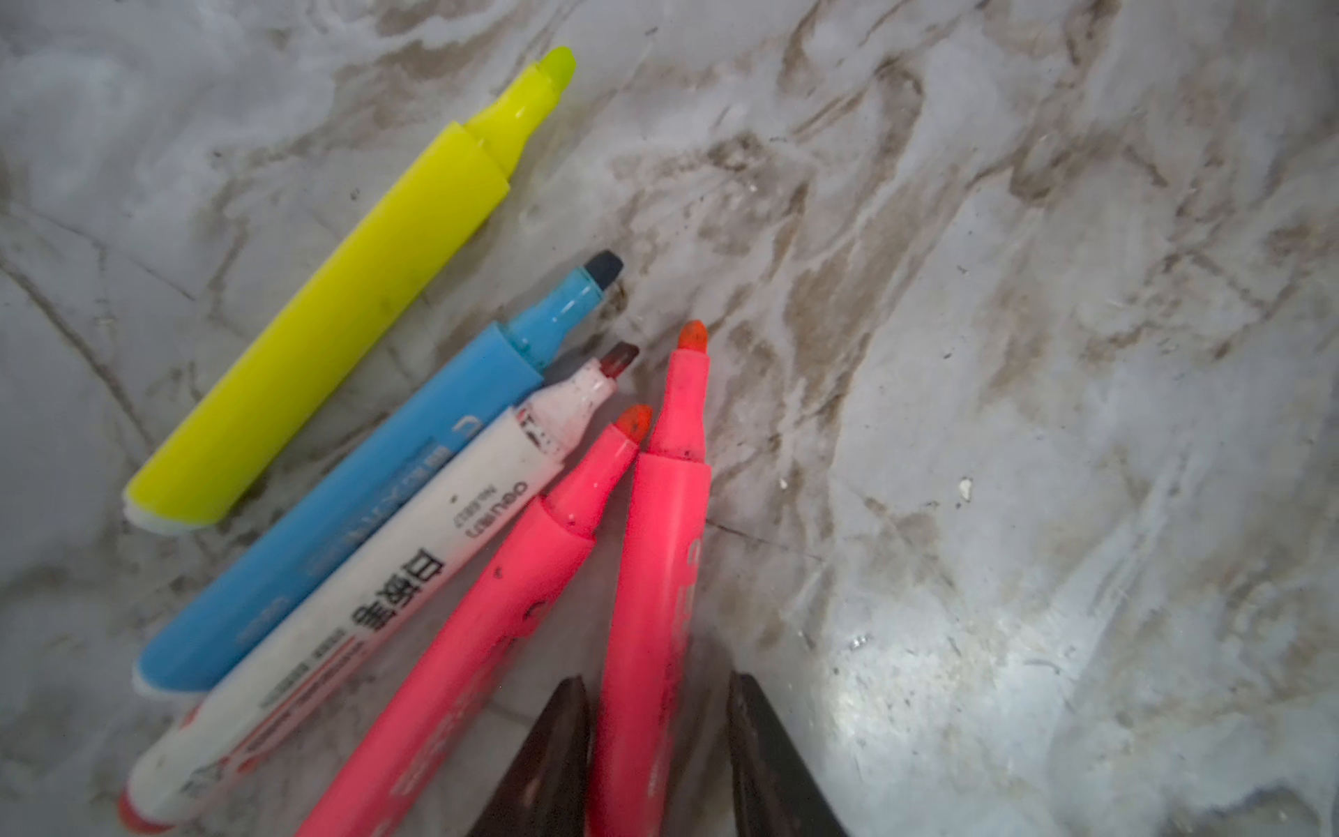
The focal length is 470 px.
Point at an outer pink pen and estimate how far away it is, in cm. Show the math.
Position in the image: (660, 543)
Opposite edges: (619, 575), (694, 586)
Size in pixels = sqrt((694 - 619)^2 + (586 - 575)^2) = 76 px
Actual size: about 1.4 cm
Distance from the camera = focal length * actual size / size in pixels = 470 * 1.4 / 76 = 8.7 cm
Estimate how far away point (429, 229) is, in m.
0.093
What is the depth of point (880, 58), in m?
0.099
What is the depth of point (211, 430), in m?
0.092
